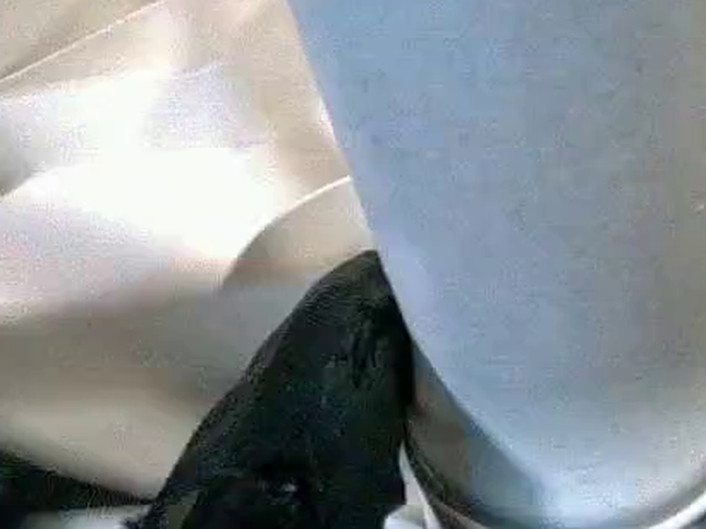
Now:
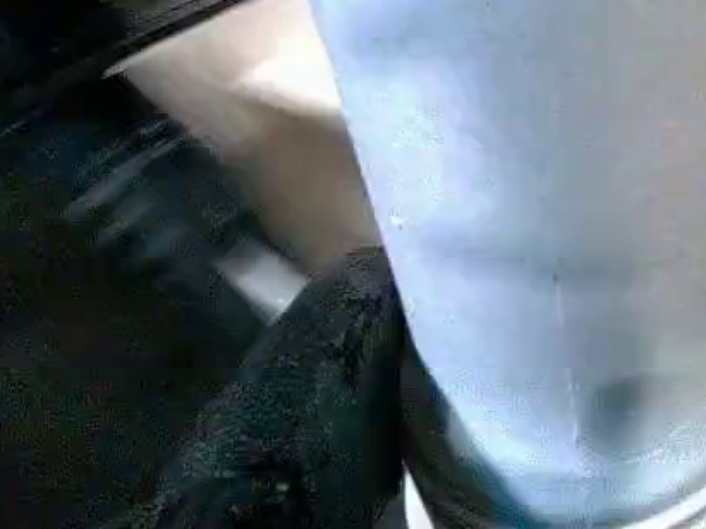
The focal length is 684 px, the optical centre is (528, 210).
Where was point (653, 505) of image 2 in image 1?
moved
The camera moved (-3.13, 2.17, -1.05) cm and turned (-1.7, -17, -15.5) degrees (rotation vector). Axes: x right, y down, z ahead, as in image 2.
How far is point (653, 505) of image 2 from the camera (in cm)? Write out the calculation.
Same point in image 1: it moved, so can't triangulate
Estimated depth ≈ 7.3 cm
